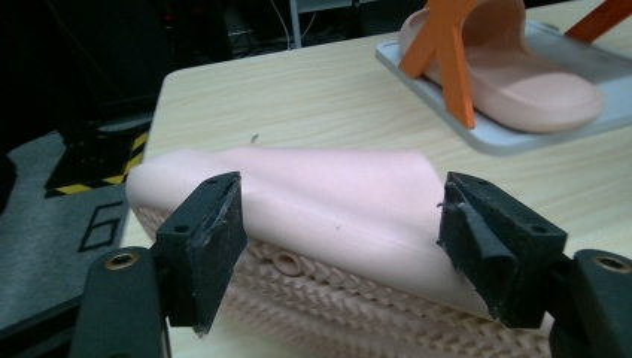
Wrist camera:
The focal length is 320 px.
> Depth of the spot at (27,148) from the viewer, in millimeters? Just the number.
1439
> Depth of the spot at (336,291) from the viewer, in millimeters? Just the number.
122
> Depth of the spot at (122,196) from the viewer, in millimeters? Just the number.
1159
